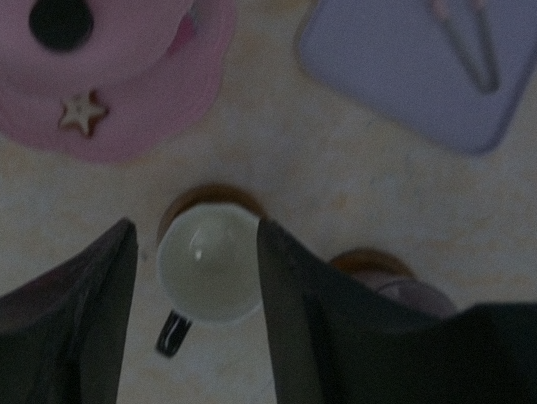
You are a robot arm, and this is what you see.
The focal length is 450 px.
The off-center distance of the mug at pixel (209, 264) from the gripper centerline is 0.3 cm to the right.
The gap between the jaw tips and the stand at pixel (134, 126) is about 28.9 cm.
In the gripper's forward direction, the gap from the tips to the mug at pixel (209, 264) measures 8.5 cm.
